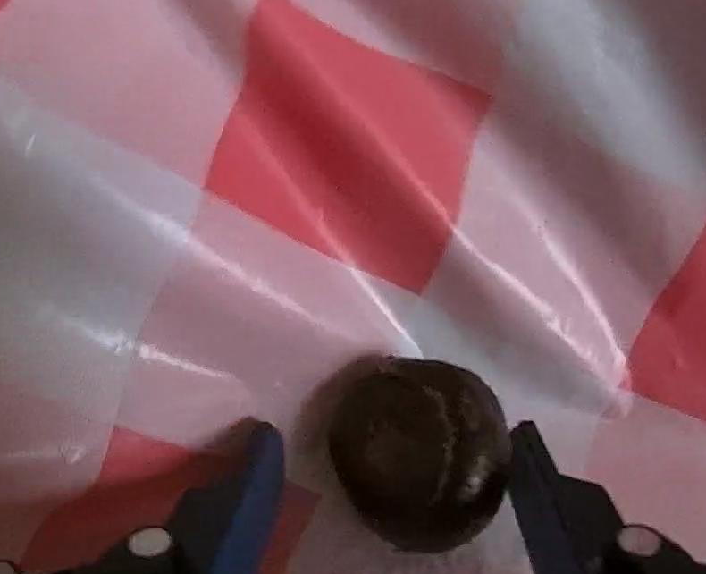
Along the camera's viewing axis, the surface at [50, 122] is 0.092 m out.
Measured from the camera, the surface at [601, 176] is 0.111 m away.
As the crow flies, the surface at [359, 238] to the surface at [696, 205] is 0.077 m.
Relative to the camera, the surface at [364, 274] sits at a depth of 0.126 m.
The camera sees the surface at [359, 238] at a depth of 0.123 m.
